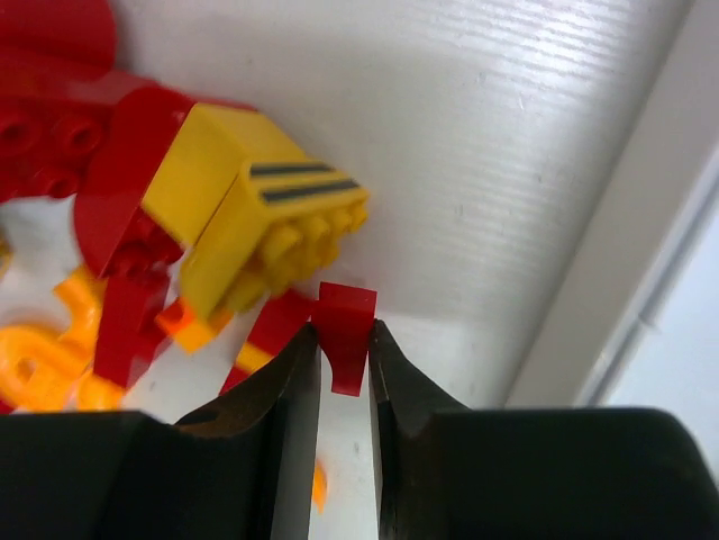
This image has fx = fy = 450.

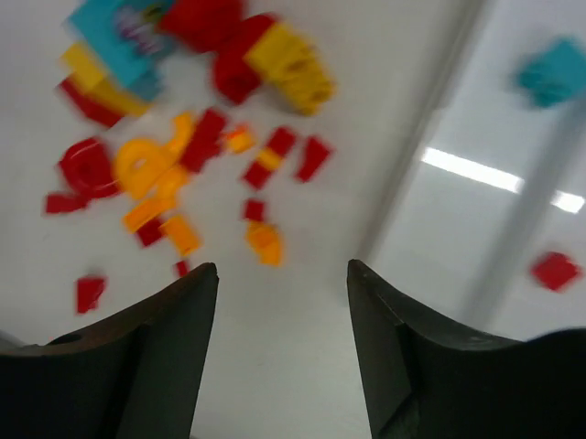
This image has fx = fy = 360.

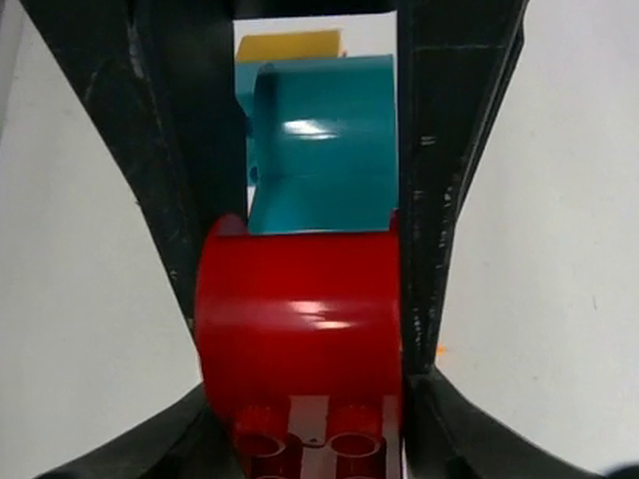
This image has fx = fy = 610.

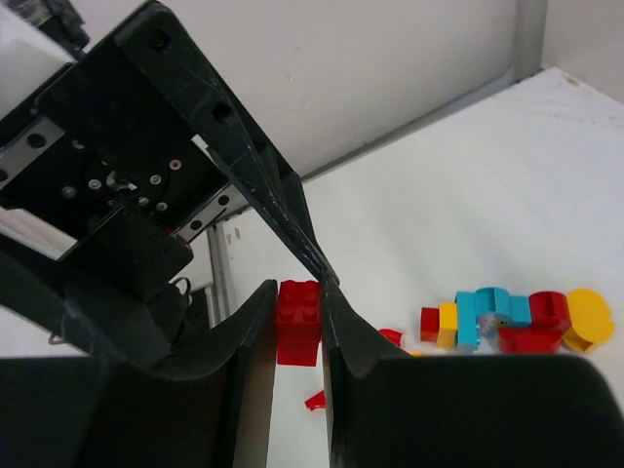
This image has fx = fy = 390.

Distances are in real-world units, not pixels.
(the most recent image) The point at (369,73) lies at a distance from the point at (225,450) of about 76.1cm.
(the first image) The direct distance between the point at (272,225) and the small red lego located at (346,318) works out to 4.9cm.
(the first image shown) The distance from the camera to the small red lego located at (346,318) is 13.4cm.
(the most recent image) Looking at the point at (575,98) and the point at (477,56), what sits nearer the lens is the point at (575,98).
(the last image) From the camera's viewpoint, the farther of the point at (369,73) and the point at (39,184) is the point at (369,73).
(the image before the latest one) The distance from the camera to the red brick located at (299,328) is 9.4cm.
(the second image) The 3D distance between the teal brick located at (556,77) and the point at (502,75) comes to 3.7cm.
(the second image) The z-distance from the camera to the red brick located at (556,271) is 22.5cm.
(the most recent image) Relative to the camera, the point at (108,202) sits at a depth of 18.2cm.
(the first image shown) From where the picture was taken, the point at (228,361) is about 18.2cm away.
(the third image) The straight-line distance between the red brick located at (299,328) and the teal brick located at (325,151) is 5.5cm.
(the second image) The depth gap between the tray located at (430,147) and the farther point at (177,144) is 4.1cm.
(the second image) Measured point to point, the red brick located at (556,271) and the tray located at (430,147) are 11.1cm apart.
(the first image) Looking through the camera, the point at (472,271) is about 15.0cm away.
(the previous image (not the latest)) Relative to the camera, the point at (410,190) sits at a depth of 9.3cm.
